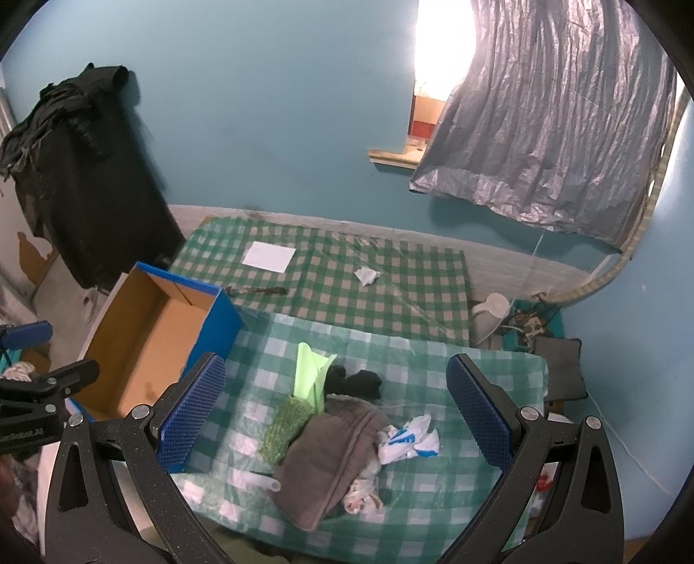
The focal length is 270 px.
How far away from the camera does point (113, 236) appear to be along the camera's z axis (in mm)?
841

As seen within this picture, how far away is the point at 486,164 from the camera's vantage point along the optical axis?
633mm

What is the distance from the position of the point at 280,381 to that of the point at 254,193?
81.4 cm

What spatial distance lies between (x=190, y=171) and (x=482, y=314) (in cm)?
135.6

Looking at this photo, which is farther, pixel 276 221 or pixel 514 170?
pixel 276 221

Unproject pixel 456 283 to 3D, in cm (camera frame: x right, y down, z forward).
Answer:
(43.2, 1.1, 88.7)

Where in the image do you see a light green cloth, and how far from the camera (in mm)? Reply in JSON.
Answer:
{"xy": [310, 375], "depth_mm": 404}

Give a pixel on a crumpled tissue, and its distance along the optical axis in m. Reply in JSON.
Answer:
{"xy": [367, 274], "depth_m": 0.925}

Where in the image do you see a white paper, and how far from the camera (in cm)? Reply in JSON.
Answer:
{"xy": [269, 257], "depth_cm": 99.9}

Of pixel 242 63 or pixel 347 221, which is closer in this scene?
pixel 242 63

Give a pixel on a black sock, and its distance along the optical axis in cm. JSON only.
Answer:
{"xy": [360, 384], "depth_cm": 36.7}

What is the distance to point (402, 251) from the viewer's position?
984mm

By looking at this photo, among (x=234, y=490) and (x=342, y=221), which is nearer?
(x=234, y=490)

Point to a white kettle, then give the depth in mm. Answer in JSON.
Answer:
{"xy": [490, 310], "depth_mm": 957}

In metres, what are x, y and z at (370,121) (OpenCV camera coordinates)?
(0.099, -0.455, 0.666)

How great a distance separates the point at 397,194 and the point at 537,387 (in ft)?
2.354

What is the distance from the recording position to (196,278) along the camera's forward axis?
95.6cm

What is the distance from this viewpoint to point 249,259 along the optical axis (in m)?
1.006

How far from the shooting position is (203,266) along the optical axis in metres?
0.993

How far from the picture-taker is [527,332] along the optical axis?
1.042 m

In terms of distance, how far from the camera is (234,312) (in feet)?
1.419

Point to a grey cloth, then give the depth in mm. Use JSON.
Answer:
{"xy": [334, 451], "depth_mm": 277}

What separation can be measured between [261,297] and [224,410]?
1.799ft
